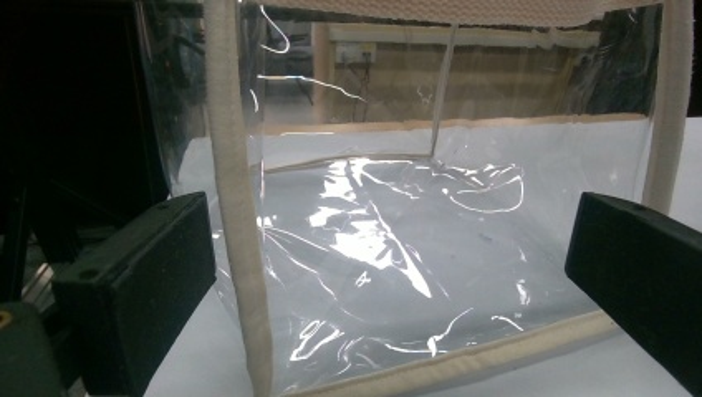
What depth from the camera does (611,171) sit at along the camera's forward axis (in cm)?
39.2

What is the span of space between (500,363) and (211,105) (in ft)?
0.534

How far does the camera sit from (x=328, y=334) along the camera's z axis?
0.611 feet

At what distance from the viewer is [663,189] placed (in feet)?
0.549

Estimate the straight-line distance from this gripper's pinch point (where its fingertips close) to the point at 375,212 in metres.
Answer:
0.176

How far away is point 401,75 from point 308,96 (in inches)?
5.58

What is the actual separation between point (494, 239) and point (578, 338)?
0.306ft

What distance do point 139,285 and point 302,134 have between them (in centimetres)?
38.7

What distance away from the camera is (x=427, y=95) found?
0.549 meters

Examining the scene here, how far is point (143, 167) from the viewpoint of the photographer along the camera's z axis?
926mm

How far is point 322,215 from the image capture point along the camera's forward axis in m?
0.278

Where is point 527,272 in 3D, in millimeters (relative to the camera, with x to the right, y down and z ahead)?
(114, 47, 231)

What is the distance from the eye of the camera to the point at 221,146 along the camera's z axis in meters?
0.110

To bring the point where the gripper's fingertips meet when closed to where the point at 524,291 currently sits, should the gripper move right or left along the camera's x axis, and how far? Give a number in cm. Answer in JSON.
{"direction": "right", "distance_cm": 9.4}

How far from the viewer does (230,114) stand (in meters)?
0.108

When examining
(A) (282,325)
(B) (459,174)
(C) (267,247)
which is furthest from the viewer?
(B) (459,174)

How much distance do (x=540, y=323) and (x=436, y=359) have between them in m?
0.075

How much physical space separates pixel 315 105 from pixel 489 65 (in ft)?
0.961

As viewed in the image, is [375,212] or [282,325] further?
[375,212]

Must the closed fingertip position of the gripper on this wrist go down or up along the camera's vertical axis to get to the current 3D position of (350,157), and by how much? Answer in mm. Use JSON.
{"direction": "up", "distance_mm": 45}

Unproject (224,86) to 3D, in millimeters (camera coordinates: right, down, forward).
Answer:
(-37, -33, 105)

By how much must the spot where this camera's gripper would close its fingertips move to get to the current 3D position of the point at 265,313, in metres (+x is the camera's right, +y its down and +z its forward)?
(-0.041, 0.039, 0.018)

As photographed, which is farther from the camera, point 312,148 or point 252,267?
point 312,148

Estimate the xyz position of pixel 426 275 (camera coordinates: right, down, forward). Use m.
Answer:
(0.047, 0.048, 0.225)

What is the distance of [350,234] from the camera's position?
260mm

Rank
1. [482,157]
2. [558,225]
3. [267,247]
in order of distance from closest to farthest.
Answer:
[267,247]
[558,225]
[482,157]

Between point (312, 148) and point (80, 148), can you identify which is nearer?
point (312, 148)
